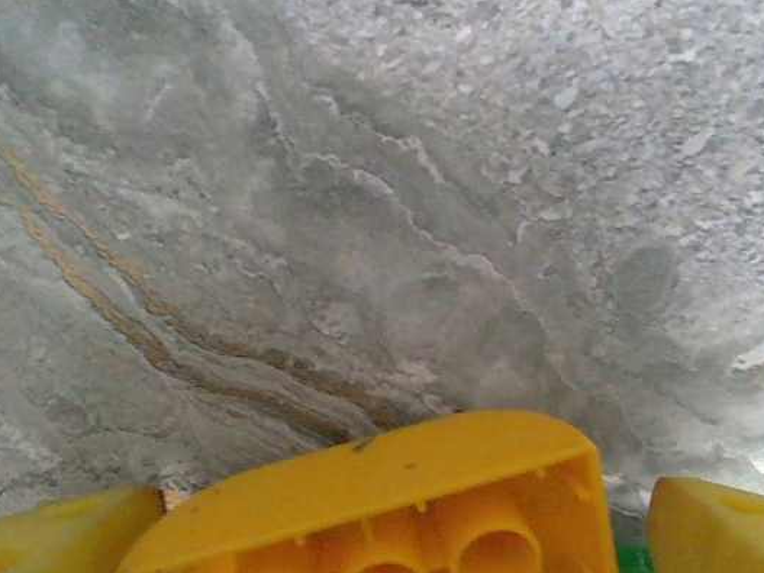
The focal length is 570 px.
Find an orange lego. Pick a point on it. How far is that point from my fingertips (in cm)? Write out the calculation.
Where the fingertips would meet: pixel (402, 512), depth ≈ 9.3 cm
Orange lego: pixel (455, 530), depth ≈ 7.9 cm
Ahead = object depth − fingertip depth = 7.9 − 9.3 = -1.4 cm
Right of the fingertips ≈ 0.7 cm
Down from the fingertips ≈ -0.3 cm
Distance = √(ahead² + right² + down²) = √((-1.4)² + 0.7² + (-0.3)²) = 1.6 cm
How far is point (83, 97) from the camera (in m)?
0.079
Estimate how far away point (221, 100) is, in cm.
8.1
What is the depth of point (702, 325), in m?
0.096
